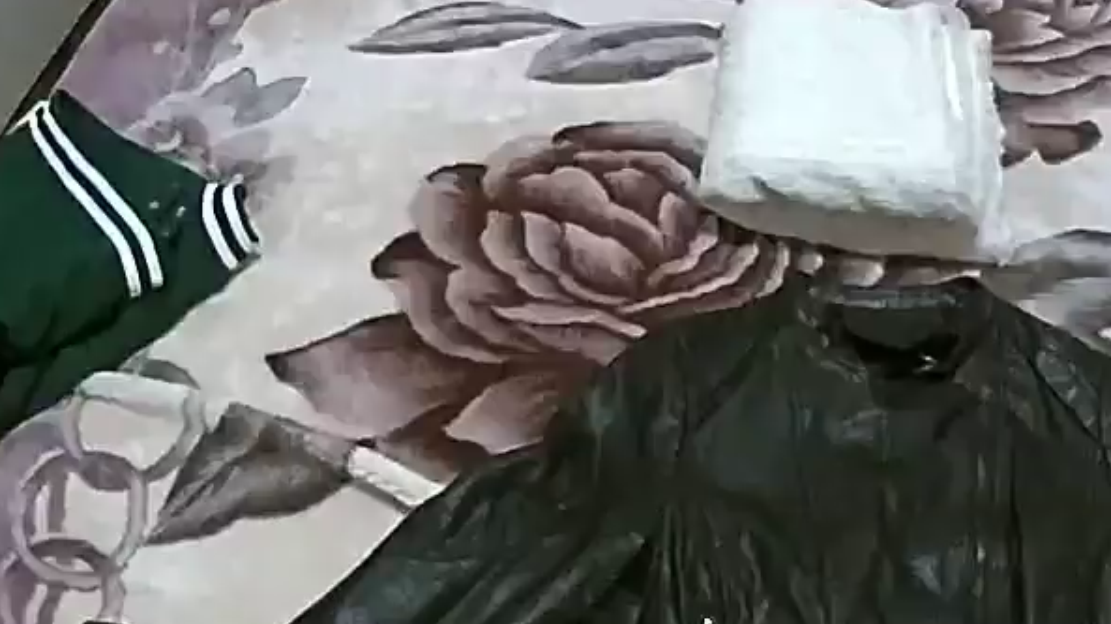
(1) From this view, does the folded white cloth seen at (x=847, y=122) appear narrower than 56 cm? Write 1 for yes and 0 for no.
Solution: 1
(2) Keeping the folded green garment seen at (x=36, y=272) where it is, which way must the folded white cloth seen at (x=847, y=122) be moved to reach it, right or left?
Solution: left
(3) Which direction in the image, down or up, should the folded green garment seen at (x=36, y=272) be moved toward the folded white cloth seen at (x=847, y=122)?
Solution: up
